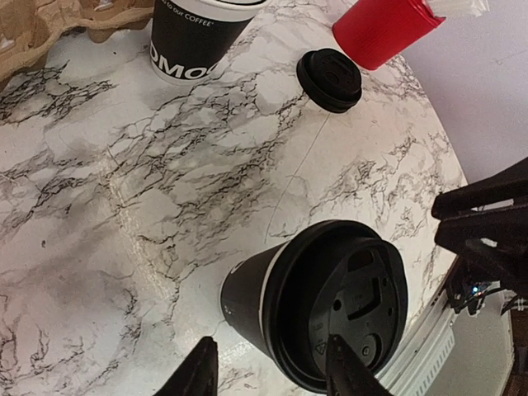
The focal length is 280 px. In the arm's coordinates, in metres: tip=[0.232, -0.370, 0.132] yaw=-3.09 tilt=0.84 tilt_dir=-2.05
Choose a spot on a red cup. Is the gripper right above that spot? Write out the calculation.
Red cup: pixel (376, 29)
Spot straight below the gripper: (258, 342)
Gap right in the image ≈ 0.206 m
Gap up in the image ≈ 0.351 m
Image right, in the arm's axes = (cos(yaw), sin(yaw)) = (cos(-3.09), sin(-3.09)) = (-0.999, -0.052)
Image up, in the arm's axes = (-sin(yaw), cos(yaw)) = (0.052, -0.999)
Move = gap right * image right + gap up * image up = 0.206 * (-0.999, -0.052) + 0.351 * (0.052, -0.999) = (-0.188, -0.361) m
Goal = tip + move = (0.232, -0.370) + (-0.188, -0.361) = (0.044, -0.731) m
Length of the move = sqrt((-0.188)^2 + (-0.361)^2) = 0.407 m
Lined up (within 0.02 m)? 0.407 >= 0.02, so no
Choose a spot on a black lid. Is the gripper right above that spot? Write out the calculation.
Black lid: pixel (328, 76)
Spot straight below the gripper: (258, 342)
Gap right in the image ≈ 0.133 m
Gap up in the image ≈ 0.249 m
Image right, in the arm's axes = (cos(yaw), sin(yaw)) = (cos(-3.09), sin(-3.09)) = (-0.999, -0.052)
Image up, in the arm's axes = (-sin(yaw), cos(yaw)) = (0.052, -0.999)
Move = gap right * image right + gap up * image up = 0.133 * (-0.999, -0.052) + 0.249 * (0.052, -0.999) = (-0.120, -0.256) m
Goal = tip + move = (0.232, -0.370) + (-0.120, -0.256) = (0.112, -0.626) m
Length of the move = sqrt((-0.120)^2 + (-0.256)^2) = 0.283 m
Lined up (within 0.02 m)? 0.283 >= 0.02, so no
